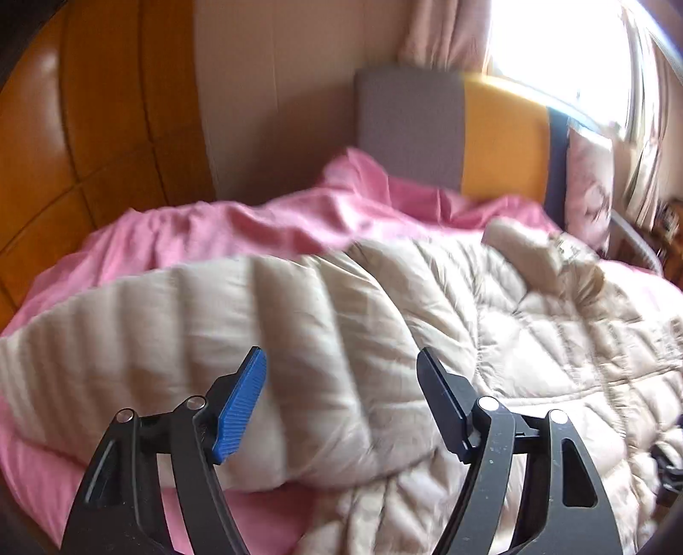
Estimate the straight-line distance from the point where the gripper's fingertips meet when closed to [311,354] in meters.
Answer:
0.021

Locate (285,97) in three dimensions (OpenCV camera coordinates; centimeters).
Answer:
(-24.0, -81.1, 91.7)

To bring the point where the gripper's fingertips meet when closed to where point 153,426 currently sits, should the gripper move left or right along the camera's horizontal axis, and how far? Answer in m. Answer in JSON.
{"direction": "left", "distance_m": 0.061}

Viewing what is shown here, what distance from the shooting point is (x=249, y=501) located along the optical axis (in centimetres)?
12.7

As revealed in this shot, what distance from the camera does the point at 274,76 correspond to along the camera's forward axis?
0.847 meters

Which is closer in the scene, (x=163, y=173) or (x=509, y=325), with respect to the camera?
(x=509, y=325)

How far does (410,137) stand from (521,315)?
74.0 cm

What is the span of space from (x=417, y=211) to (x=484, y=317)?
0.644 m

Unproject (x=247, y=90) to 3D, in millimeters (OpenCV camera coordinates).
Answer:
(-419, -873, 894)

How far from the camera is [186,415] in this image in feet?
0.204

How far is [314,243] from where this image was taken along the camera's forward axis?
329 mm

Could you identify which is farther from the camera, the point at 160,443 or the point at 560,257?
the point at 560,257

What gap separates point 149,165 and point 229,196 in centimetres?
56.2

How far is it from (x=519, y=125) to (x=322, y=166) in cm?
85.3

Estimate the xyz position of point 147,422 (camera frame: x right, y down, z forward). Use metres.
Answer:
(-0.066, 0.046, 0.062)

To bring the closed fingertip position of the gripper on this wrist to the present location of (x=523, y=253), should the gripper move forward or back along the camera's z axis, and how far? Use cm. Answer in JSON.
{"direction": "forward", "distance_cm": 10.8}

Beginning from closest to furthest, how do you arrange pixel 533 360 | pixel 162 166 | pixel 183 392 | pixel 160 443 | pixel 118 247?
pixel 160 443 < pixel 183 392 < pixel 533 360 < pixel 118 247 < pixel 162 166

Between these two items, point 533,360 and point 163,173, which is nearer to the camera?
point 533,360

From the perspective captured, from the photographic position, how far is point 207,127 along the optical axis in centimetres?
101.5

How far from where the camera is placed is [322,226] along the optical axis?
0.374m

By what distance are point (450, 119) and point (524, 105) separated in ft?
1.073

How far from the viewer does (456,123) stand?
69.3 cm

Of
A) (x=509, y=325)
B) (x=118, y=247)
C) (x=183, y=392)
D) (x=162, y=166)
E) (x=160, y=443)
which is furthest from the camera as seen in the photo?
(x=162, y=166)

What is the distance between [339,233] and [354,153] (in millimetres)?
483

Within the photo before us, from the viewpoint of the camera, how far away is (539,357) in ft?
0.584

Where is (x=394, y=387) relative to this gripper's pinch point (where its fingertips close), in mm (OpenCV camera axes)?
(30, 22, 7)

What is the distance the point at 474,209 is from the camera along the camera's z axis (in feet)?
2.483
